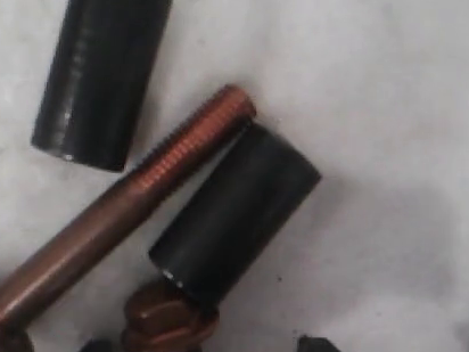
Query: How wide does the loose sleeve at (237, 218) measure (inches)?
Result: About 0.7 inches.
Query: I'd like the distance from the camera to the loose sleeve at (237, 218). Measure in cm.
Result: About 10.7 centimeters.
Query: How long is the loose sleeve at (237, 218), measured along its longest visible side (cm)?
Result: About 3.5 centimeters.
